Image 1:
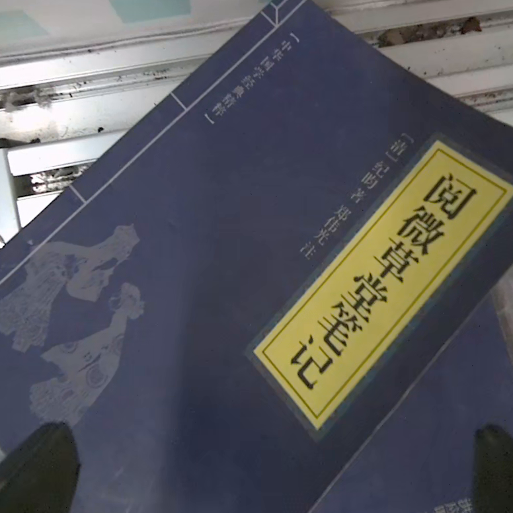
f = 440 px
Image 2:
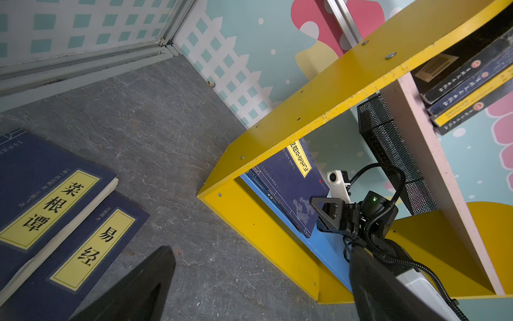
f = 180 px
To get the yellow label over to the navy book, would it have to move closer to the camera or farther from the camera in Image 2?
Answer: farther
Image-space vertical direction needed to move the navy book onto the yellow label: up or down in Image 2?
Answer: down
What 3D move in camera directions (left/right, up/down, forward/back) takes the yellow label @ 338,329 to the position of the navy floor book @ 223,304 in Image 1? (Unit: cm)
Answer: left by 3.8 cm, up by 0.6 cm, forward by 0.9 cm
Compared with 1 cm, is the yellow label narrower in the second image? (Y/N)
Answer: N
